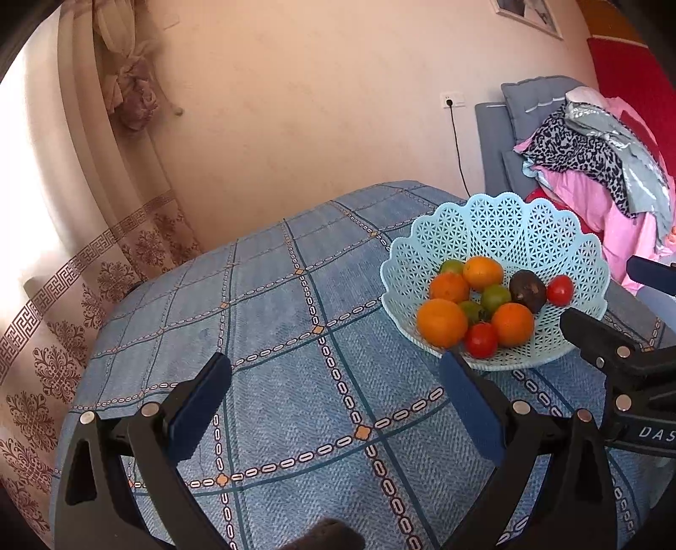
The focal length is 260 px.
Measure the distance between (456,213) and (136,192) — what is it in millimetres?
882

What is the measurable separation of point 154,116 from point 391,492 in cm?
136.6

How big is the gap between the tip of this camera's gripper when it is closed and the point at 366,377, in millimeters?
81

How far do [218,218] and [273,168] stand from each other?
0.337 meters

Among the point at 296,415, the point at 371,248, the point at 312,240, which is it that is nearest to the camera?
the point at 296,415

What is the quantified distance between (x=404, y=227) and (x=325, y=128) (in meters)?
0.884

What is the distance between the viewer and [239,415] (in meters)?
0.191

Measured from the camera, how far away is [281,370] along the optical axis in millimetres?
223

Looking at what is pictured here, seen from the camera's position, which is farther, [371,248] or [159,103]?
[159,103]

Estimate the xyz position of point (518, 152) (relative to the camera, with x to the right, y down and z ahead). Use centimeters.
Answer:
(97.2, -67.6, 99.6)

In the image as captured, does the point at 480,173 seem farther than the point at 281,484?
Yes

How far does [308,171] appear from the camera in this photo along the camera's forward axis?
107.8 centimetres

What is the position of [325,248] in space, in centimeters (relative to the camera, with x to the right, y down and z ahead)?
(-1.3, -4.8, 38.8)

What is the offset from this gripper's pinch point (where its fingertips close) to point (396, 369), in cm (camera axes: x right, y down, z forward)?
(4.9, 3.5, 6.1)

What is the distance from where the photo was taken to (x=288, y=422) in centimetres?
17.7

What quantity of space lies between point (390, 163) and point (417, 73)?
520 mm

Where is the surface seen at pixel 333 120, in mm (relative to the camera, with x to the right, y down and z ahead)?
(-6, -703, 993)

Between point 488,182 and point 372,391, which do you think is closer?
point 372,391

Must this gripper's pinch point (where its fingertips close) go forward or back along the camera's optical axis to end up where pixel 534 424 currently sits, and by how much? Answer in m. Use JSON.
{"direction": "back", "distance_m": 0.081}

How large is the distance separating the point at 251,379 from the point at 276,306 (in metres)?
0.103

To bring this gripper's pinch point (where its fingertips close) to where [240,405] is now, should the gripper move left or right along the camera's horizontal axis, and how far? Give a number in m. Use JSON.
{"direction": "left", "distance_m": 0.083}

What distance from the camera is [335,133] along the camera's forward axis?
3.363ft

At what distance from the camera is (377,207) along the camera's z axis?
44.7 cm

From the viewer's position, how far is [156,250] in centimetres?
72.3

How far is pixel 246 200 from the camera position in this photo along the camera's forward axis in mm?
1068

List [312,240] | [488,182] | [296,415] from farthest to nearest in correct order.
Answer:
[488,182] → [312,240] → [296,415]

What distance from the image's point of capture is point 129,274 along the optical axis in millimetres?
564
